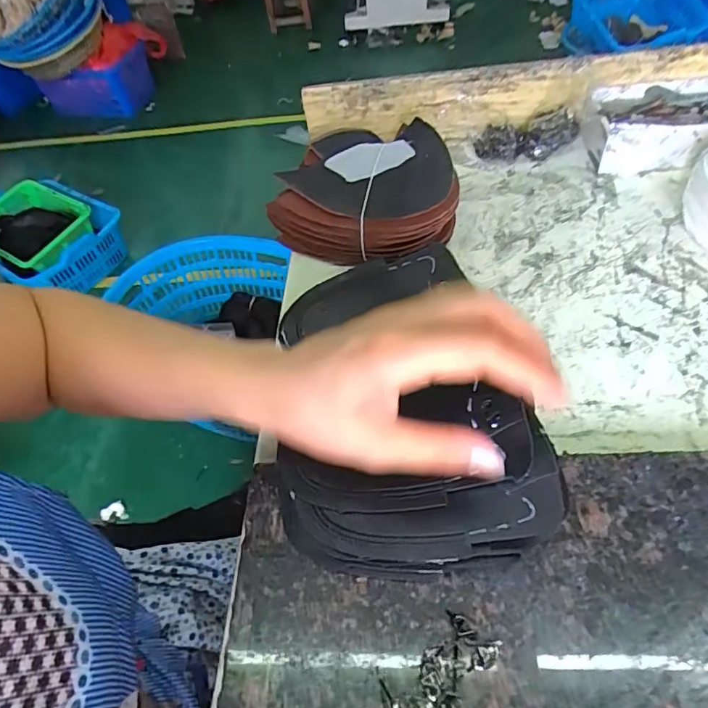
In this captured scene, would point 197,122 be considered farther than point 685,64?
Yes

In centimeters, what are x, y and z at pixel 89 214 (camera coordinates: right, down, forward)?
(-95.3, -50.3, 177.7)

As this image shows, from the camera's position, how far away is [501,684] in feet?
0.92

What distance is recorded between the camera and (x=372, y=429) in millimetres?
238

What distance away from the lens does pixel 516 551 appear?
0.31 metres

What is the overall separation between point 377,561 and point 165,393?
16.4 centimetres

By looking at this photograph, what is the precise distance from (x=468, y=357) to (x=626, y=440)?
240mm

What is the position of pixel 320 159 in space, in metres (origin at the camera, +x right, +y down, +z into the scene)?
(-0.037, -0.215, 0.549)

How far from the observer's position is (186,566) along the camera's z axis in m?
0.44

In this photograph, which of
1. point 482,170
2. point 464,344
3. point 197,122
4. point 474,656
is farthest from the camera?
point 197,122

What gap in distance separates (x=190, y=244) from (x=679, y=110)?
111.7 cm

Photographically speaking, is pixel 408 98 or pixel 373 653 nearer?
pixel 373 653

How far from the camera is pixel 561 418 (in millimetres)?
399

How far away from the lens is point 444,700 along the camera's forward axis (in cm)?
27.6

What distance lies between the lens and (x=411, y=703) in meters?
0.28

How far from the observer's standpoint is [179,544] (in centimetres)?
44.3

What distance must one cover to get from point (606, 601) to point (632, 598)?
15mm

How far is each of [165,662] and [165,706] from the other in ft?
0.09

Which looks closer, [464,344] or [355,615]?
[464,344]

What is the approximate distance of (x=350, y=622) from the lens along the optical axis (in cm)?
30.6

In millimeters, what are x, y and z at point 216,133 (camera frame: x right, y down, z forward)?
(-695, -1116, 2498)

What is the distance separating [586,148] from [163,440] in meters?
1.14

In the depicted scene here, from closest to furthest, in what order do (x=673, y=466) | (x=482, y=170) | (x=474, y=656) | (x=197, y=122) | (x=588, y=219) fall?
(x=474, y=656) → (x=673, y=466) → (x=588, y=219) → (x=482, y=170) → (x=197, y=122)
